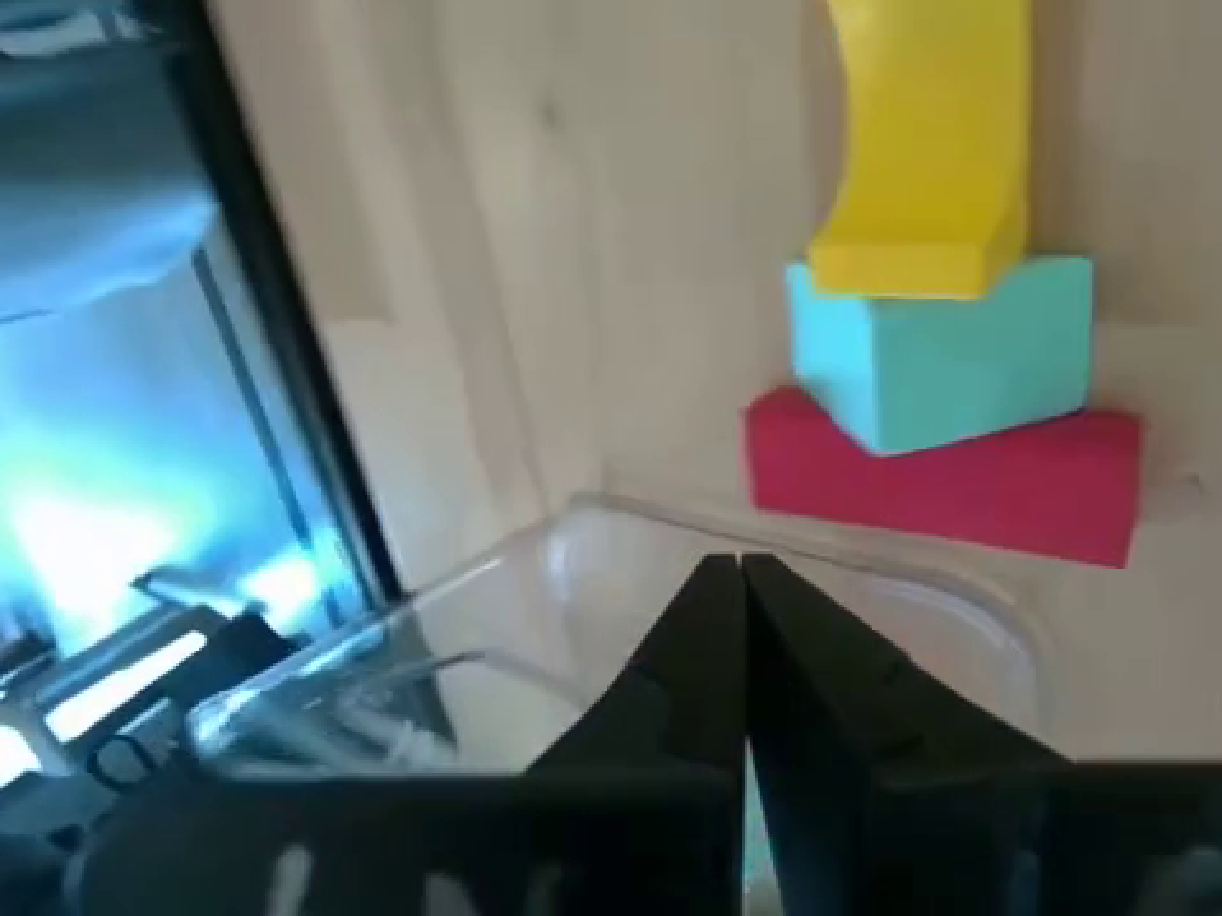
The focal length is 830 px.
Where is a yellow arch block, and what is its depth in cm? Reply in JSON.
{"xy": [919, 238], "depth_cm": 13.8}
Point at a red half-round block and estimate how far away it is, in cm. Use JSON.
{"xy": [1029, 491], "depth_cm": 15.6}
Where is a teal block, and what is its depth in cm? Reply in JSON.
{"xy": [932, 371], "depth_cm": 15.1}
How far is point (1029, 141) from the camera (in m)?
0.14
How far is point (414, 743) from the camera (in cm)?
37.0
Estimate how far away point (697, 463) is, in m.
0.21
